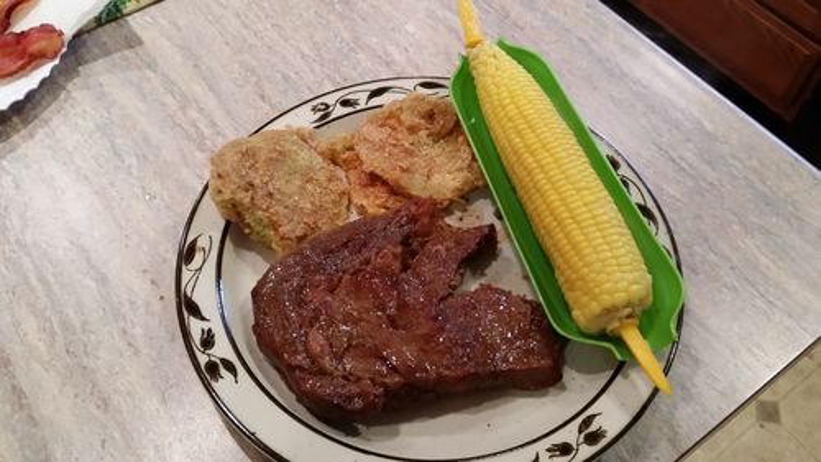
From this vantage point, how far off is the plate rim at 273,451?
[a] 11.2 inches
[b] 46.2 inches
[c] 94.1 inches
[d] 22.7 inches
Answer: [d] 22.7 inches
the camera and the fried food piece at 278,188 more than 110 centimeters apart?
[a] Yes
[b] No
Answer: [b] No
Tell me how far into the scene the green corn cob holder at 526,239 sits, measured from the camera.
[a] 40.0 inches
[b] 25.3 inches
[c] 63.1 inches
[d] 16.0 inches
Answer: [b] 25.3 inches
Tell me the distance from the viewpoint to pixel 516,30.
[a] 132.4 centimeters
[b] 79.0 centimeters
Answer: [b] 79.0 centimeters
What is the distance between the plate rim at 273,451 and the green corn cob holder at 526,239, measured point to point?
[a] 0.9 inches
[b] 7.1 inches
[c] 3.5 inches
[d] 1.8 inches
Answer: [b] 7.1 inches
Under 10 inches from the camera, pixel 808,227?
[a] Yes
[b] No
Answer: [b] No
